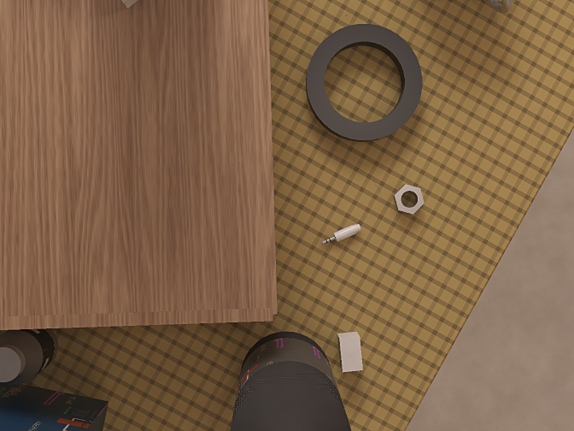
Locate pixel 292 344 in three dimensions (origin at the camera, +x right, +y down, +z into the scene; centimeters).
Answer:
(0.5, 11.4, 79.6)

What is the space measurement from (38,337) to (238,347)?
187 mm

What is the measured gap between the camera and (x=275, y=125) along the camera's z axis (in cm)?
86.4

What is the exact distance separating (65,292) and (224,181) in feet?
0.501

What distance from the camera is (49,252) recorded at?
0.710 m

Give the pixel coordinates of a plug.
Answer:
(343,233)

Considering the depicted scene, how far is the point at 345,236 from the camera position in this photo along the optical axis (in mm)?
860

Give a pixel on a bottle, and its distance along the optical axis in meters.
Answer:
[20,355], 0.775 meters

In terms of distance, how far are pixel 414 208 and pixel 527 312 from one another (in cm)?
82.1

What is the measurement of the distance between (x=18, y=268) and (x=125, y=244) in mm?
86

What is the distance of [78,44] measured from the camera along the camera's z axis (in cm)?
70.7

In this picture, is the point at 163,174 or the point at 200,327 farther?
the point at 200,327

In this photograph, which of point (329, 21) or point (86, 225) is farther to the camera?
point (329, 21)

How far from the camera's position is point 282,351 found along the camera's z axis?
29.98 inches

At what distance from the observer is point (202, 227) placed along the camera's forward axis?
0.712 metres

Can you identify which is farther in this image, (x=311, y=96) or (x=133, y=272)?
(x=311, y=96)

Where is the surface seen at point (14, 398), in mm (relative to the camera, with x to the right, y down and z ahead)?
(-245, 164, 813)

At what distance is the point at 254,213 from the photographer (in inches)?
28.03

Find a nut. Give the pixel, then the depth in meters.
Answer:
[417, 203], 0.854 meters

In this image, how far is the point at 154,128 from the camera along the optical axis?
0.709 metres
